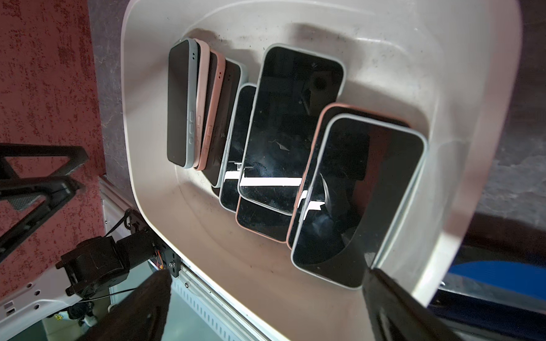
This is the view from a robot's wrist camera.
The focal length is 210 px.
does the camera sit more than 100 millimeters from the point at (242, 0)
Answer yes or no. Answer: Yes
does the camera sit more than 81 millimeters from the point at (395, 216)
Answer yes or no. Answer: Yes
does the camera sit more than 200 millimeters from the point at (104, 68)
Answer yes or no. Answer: Yes
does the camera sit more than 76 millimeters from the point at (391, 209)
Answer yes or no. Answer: Yes
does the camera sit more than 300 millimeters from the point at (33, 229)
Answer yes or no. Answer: No
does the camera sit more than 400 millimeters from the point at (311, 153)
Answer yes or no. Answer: No
